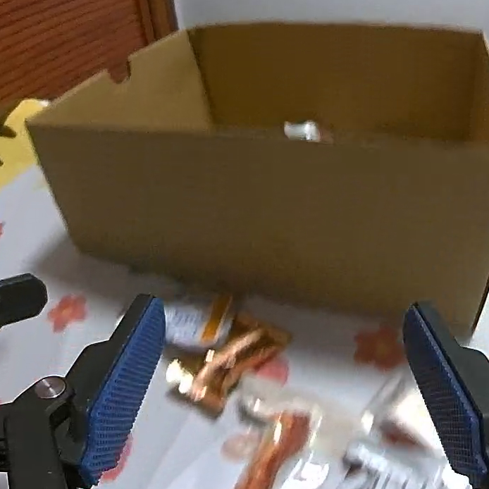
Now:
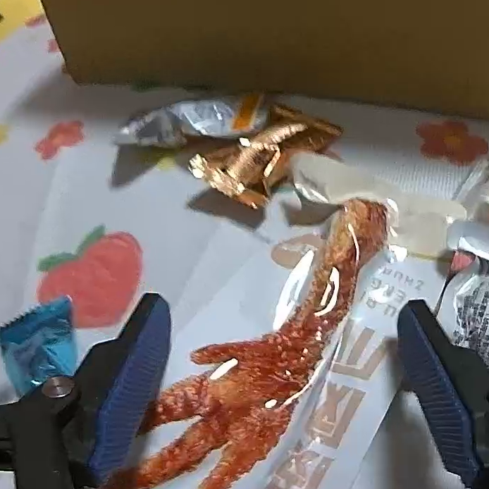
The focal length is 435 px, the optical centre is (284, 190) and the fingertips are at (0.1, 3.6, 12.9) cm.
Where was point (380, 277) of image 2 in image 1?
[296, 470]
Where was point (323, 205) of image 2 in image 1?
[261, 415]
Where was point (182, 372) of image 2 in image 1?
out of view
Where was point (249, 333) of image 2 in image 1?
out of view
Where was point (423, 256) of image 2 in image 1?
[331, 455]
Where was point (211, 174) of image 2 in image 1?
[184, 377]
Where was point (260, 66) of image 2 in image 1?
[233, 270]
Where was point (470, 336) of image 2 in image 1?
out of view
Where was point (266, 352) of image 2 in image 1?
out of view
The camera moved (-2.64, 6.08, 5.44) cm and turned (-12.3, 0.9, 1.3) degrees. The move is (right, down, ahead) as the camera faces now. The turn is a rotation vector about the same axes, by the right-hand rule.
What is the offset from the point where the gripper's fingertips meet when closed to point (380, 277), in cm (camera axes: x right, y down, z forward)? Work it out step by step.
Same point in image 1: (296, 470)
Lens distortion: large, but it has little effect on this depth
Without the rotation = (296, 470) rotated by (12.3, -0.9, -1.3) degrees = (293, 352)
Shift in x = 293 - 380 = -87 px
Pixels from centre = 293 - 284 = 9 px
Depth = (focal length * move right - pixels from centre * move ahead) / shift = (435 * (-2.64) - 9 * 5.44) / (-87) = (-1148.4 - 48.96) / (-87) = -1197.36 / (-87) = 13.8 cm
Right of the camera: about 3.2 cm
Down from the camera: about 2.9 cm
Offset = (right, down, depth) - fingertips = (3.2, 2.9, 13.8) - (0.1, 3.6, 12.9) = (3.1, -0.7, 0.9) cm
Between the fingers? maybe
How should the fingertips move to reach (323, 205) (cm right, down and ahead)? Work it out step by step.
Same point in image 1: (261, 415)
Lens distortion: too large to triangulate
Depth by eye: about 16.2 cm
Right of the camera = (x - centre x) * depth / focal length = (323 - 284) * 16.2 / 435 = 1.5 cm
Down from the camera = (y - centre y) * depth / focal length = (205 - 190) * 16.2 / 435 = 0.6 cm
Offset = (right, down, depth) - fingertips = (1.5, 0.6, 16.2) - (0.1, 3.6, 12.9) = (1.4, -3.0, 3.3) cm
Between the fingers? no
